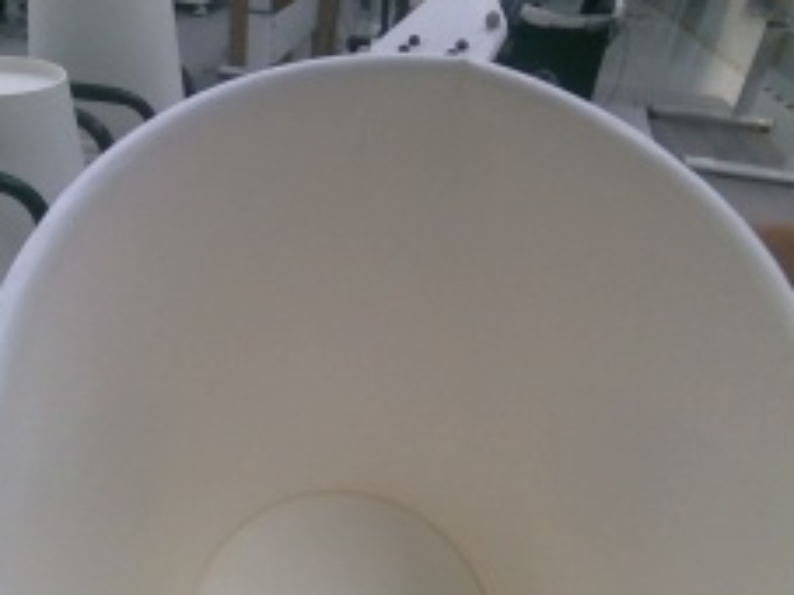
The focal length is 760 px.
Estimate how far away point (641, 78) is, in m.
3.510
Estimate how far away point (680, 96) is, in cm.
346.7
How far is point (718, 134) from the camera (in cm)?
305.1
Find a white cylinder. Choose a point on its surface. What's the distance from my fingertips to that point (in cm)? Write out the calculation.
Where the fingertips would meet: at (355, 445), depth ≈ 11.4 cm
White cylinder: at (103, 19), depth ≈ 30.5 cm
Ahead = object depth - fingertip depth = 30.5 - 11.4 = 19.1 cm
Right of the fingertips ≈ -8.5 cm
Down from the fingertips ≈ -15.9 cm
Total distance = sqrt(ahead^2 + right^2 + down^2) = sqrt(19.1^2 + (-8.5)^2 + (-15.9)^2) = 26.3 cm
